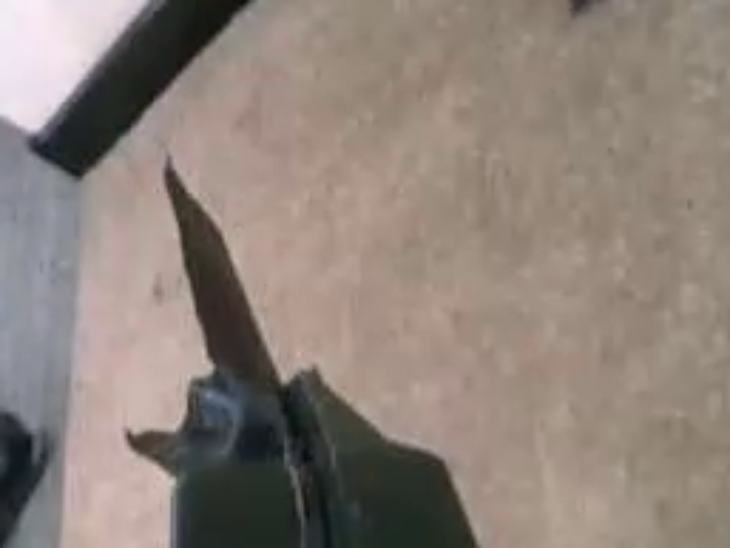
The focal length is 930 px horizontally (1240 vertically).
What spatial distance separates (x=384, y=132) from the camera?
0.551 metres

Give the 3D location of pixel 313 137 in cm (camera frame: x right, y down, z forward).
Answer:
(-3.4, -6.3, 59.6)

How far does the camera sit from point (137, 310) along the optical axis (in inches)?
27.44

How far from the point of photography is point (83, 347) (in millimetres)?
744

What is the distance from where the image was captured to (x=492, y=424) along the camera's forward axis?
44.6 centimetres

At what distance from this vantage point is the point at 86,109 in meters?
0.757

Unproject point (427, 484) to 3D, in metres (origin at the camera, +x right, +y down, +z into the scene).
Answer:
(0.008, 0.020, 0.122)

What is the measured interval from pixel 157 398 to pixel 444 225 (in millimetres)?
252

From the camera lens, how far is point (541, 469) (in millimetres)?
421

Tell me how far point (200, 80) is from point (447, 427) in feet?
1.099

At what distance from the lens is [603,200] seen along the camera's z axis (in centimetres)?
44.0

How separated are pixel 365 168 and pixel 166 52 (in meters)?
0.236

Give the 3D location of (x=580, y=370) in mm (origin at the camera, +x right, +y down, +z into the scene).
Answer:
(91, 32, 423)

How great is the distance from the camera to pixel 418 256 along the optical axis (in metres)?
0.508

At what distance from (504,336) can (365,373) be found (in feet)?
0.288

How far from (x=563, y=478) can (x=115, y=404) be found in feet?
1.278

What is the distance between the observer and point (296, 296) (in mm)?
570

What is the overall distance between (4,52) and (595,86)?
0.469 metres
